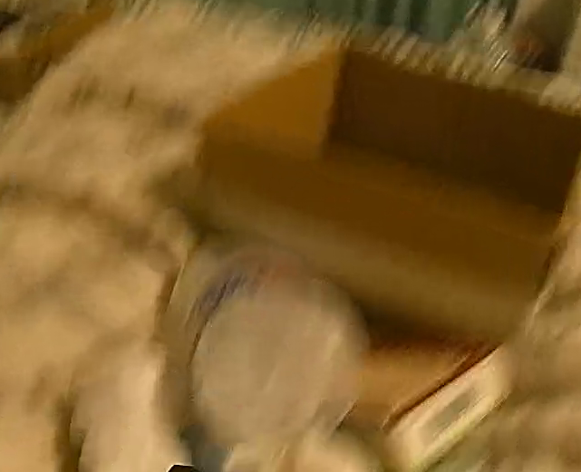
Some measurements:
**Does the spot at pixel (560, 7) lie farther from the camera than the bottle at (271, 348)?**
yes

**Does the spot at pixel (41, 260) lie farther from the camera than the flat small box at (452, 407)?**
yes

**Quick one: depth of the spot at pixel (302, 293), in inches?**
7.9 in

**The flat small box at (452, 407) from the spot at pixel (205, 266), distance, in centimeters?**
17.1 cm

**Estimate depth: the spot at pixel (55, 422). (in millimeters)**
211 mm

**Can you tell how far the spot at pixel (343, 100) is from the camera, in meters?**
0.471 m

